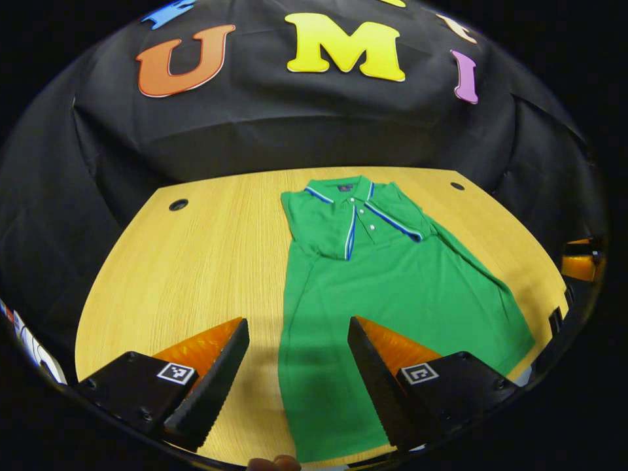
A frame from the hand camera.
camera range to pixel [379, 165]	61.7 cm
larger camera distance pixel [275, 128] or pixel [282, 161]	pixel [282, 161]
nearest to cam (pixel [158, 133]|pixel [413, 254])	pixel [413, 254]
